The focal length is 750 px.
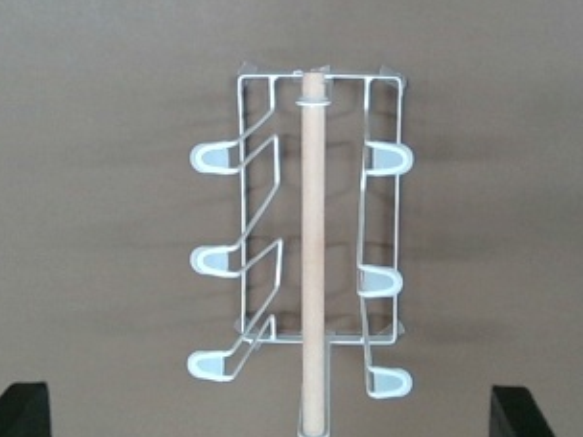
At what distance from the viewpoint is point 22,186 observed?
25.27 inches

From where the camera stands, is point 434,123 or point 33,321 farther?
point 33,321

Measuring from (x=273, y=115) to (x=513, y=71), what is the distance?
7.80 inches

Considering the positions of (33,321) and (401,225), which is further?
(33,321)

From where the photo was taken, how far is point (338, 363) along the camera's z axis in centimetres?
66.3

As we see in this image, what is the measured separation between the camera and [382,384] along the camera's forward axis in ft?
1.610

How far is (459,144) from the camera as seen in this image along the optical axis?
1.990 feet

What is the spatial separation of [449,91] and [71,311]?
1.239 ft

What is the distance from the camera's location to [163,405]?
0.686m

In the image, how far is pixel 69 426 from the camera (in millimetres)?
698

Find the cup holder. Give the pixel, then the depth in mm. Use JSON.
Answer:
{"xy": [307, 259], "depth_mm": 456}

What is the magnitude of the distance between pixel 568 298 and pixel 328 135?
24.8 centimetres

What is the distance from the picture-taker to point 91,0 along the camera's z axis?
59.7 centimetres

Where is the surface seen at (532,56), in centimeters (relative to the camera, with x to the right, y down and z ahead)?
(19.4, -13.1, 58.4)

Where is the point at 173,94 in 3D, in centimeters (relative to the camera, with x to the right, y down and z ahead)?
(-9.7, -10.3, 61.2)

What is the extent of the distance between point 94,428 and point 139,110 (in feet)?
0.966

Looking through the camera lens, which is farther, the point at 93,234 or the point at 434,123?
the point at 93,234

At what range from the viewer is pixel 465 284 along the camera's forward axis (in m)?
0.637
